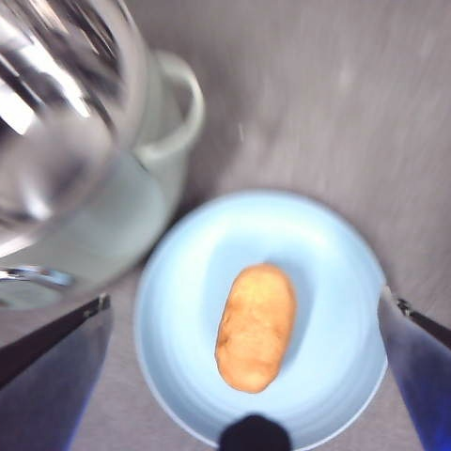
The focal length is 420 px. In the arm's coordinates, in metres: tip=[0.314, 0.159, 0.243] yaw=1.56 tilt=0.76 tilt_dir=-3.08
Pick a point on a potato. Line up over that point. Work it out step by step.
Potato: pixel (256, 325)
Going straight down, the gripper lands at: (260, 355)
Error right in the image ≈ -0.003 m
Error up in the image ≈ 0.019 m
Image right, in the arm's axes = (cos(yaw), sin(yaw)) = (cos(1.56), sin(1.56)) = (0.011, 1.000)
Image up, in the arm's axes = (-sin(yaw), cos(yaw)) = (-1.000, 0.011)
Move = error right × image right + error up × image up = -0.003 × (0.011, 1.000) + 0.019 × (-1.000, 0.011) = (-0.019, -0.003) m
Target = tip + move = (0.314, 0.159) + (-0.019, -0.003) = (0.295, 0.156) m
Distance to move = √((-0.019)² + (-0.003)²) = 0.019 m
Lined up to begin with (within 0.02 m)? 0.019 < 0.02, so yes
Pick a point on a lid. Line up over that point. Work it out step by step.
Lid: pixel (24, 132)
Going straight down, the gripper lands at: (260, 355)
Error right in the image ≈ -0.223 m
Error up in the image ≈ 0.203 m
Image right, in the arm's axes = (cos(yaw), sin(yaw)) = (cos(1.56), sin(1.56)) = (0.011, 1.000)
Image up, in the arm's axes = (-sin(yaw), cos(yaw)) = (-1.000, 0.011)
Move = error right × image right + error up × image up = -0.223 × (0.011, 1.000) + 0.203 × (-1.000, 0.011) = (-0.205, -0.221) m
Target = tip + move = (0.314, 0.159) + (-0.205, -0.221) = (0.109, -0.062) m
Distance to move = √((-0.205)² + (-0.221)²) = 0.301 m
Lined up to begin with (within 0.02 m)? 0.301 ≥ 0.02, so no
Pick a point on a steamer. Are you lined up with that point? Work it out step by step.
Steamer: pixel (128, 216)
Going straight down, the gripper lands at: (260, 355)
Error right in the image ≈ -0.093 m
Error up in the image ≈ 0.090 m
Image right, in the arm's axes = (cos(yaw), sin(yaw)) = (cos(1.56), sin(1.56)) = (0.011, 1.000)
Image up, in the arm's axes = (-sin(yaw), cos(yaw)) = (-1.000, 0.011)
Move = error right × image right + error up × image up = -0.093 × (0.011, 1.000) + 0.090 × (-1.000, 0.011) = (-0.091, -0.092) m
Target = tip + move = (0.314, 0.159) + (-0.091, -0.092) = (0.223, 0.067) m
Distance to move = √((-0.091)² + (-0.092)²) = 0.129 m
Lined up (within 0.02 m)? 0.129 ≥ 0.02, so no
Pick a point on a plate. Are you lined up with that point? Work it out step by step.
Plate: pixel (343, 282)
Going straight down, the gripper lands at: (260, 355)
Error right in the image ≈ 0.068 m
Error up in the image ≈ 0.063 m
Image right, in the arm's axes = (cos(yaw), sin(yaw)) = (cos(1.56), sin(1.56)) = (0.011, 1.000)
Image up, in the arm's axes = (-sin(yaw), cos(yaw)) = (-1.000, 0.011)
Move = error right × image right + error up × image up = 0.068 × (0.011, 1.000) + 0.063 × (-1.000, 0.011) = (-0.062, 0.069) m
Target = tip + move = (0.314, 0.159) + (-0.062, 0.069) = (0.252, 0.228) m
Distance to move = √((-0.062)² + 0.069²) = 0.093 m
Lined up (within 0.02 m)? 0.093 ≥ 0.02, so no
